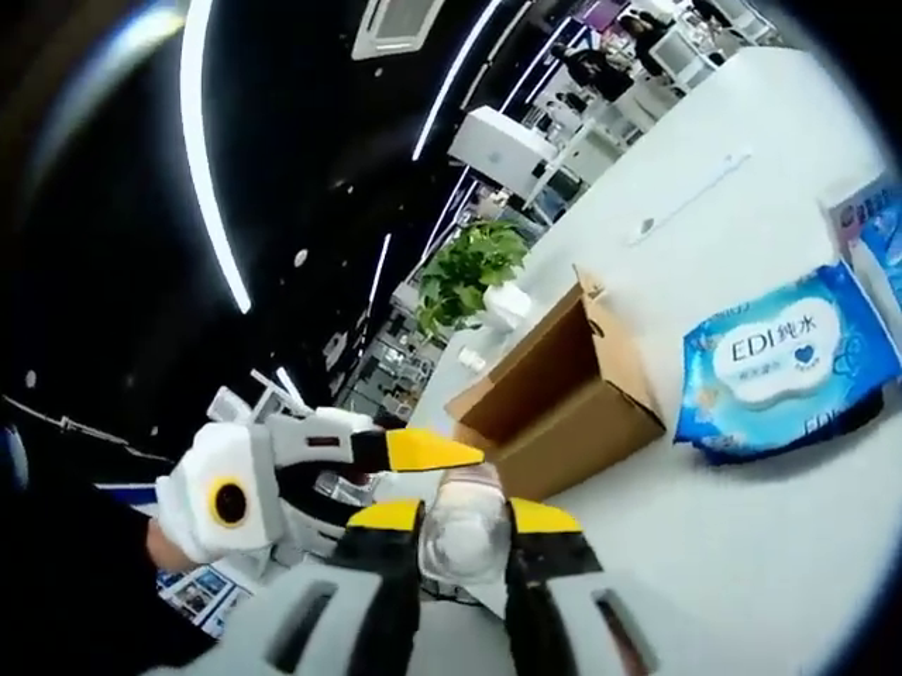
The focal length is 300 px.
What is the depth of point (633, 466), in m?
0.23
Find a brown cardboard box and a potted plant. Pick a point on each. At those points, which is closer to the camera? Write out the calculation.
Brown cardboard box: pixel (594, 393), depth ≈ 20.7 cm
Potted plant: pixel (468, 278), depth ≈ 71.3 cm
Depths: 20.7 < 71.3
Closer to the camera: brown cardboard box
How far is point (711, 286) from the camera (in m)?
0.23
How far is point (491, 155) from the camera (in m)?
4.58
